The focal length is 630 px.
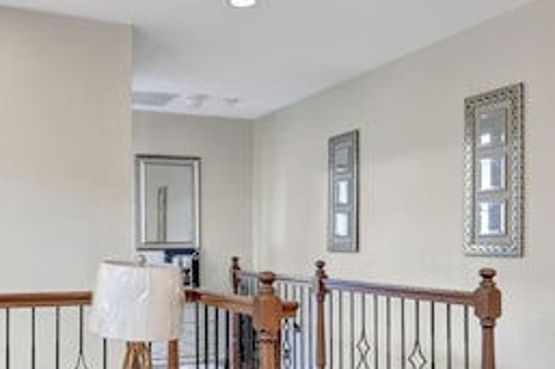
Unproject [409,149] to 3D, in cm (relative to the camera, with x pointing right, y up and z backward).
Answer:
(94, 24, -483)

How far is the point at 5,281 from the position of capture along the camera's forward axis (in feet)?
11.9

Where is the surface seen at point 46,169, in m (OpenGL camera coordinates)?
(-1.45, 0.09, -3.80)

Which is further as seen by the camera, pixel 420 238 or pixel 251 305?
pixel 420 238

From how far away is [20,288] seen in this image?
3672mm

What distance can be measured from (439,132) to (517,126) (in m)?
0.68

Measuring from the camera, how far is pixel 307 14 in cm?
400

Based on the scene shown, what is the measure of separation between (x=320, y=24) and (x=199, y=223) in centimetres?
319

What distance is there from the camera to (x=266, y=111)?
6.82 meters

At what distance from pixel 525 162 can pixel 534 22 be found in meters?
0.80

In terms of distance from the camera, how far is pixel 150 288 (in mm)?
2144

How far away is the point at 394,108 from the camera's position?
502cm

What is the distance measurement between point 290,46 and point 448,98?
1145mm

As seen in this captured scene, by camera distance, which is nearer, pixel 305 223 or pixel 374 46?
pixel 374 46

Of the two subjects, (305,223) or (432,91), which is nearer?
(432,91)

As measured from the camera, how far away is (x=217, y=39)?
445cm

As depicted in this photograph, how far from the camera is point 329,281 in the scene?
3886 millimetres

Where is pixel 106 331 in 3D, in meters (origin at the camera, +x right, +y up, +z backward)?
(-0.61, -0.52, -2.16)

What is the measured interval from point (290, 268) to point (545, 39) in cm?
337

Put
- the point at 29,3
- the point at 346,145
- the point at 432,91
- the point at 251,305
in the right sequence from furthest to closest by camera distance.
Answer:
1. the point at 346,145
2. the point at 432,91
3. the point at 29,3
4. the point at 251,305

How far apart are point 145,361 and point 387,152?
3.19 meters

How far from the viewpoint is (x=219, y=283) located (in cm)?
695

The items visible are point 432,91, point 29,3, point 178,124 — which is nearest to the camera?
point 29,3
